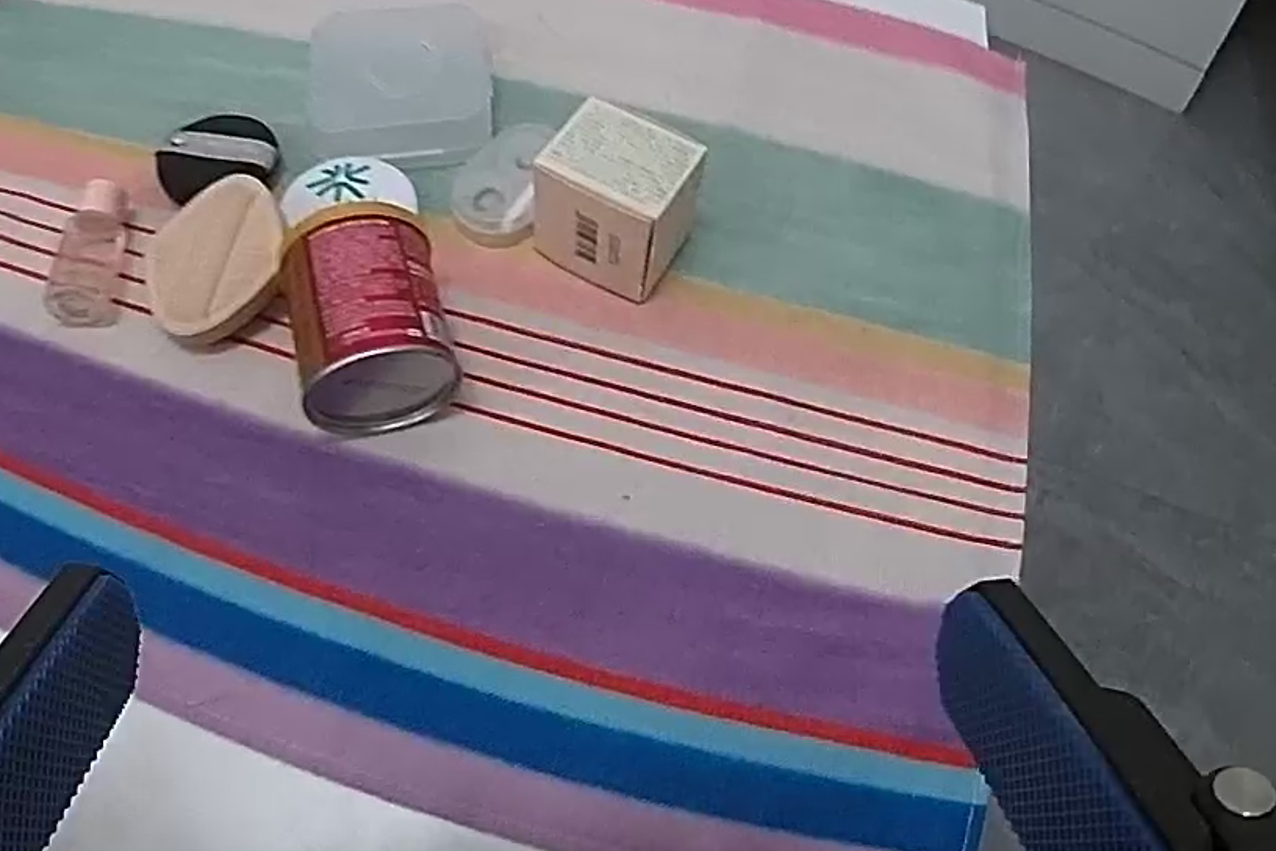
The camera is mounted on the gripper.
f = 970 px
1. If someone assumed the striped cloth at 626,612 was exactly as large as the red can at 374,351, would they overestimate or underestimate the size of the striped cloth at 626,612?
Underestimate.
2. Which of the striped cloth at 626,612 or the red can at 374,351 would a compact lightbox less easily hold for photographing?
The striped cloth.
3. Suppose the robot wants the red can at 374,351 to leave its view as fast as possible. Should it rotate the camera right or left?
Right.
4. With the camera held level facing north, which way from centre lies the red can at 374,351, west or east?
West.
